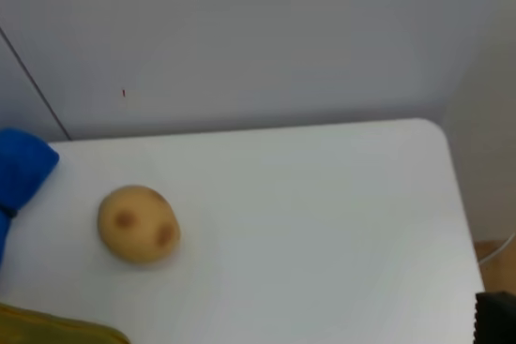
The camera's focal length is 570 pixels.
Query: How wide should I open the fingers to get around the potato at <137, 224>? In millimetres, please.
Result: Best guess: 71 millimetres.
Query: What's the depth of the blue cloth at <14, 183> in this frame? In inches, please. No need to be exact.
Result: Depth: 21 inches.
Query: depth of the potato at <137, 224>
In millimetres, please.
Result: It's roughly 521 millimetres from the lens.
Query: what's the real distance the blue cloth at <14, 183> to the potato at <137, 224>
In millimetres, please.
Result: About 130 millimetres, straight-line.
